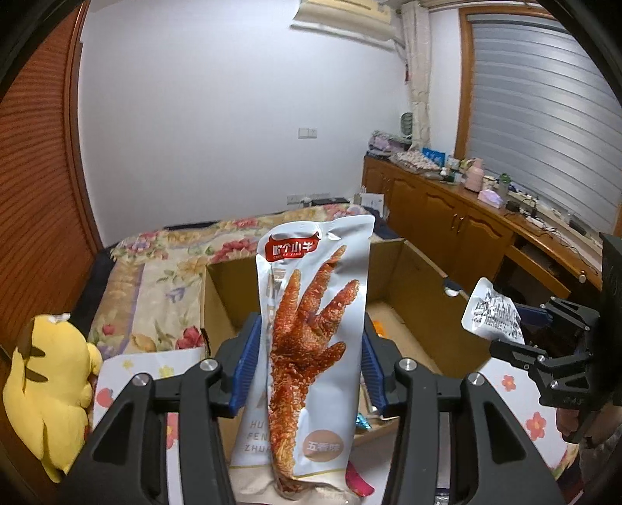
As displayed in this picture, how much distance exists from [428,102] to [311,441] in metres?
2.32

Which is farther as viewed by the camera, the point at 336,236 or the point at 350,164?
the point at 350,164

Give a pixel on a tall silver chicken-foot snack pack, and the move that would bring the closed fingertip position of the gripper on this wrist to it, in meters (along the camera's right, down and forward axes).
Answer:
(311, 350), offset (0.001, 0.003, -0.039)

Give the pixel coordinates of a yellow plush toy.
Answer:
(51, 392)

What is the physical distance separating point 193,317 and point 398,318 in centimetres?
62.7

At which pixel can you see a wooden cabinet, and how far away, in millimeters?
(467, 222), 1230 millimeters

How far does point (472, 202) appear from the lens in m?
1.16

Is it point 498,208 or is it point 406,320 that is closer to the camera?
point 406,320

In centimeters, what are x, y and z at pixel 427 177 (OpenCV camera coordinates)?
(85.5, -58.0, 150.7)

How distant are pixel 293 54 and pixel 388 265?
76.42 inches

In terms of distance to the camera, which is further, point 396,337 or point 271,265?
point 396,337

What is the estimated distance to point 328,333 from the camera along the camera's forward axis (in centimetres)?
9.4

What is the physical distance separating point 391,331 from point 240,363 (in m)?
0.33

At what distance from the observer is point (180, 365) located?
27.8 cm

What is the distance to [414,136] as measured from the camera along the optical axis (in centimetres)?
172.5

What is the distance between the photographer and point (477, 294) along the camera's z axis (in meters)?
0.17

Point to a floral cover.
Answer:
[156, 272]

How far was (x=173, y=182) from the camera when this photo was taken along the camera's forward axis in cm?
163.7

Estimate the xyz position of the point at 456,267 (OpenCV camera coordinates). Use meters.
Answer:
(0.981, 0.065, 1.377)

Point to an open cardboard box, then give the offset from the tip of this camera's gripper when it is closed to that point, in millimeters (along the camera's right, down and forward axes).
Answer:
(420, 288), offset (172, 13, 208)

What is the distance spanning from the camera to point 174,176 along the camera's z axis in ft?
5.31

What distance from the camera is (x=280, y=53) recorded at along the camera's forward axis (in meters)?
1.36
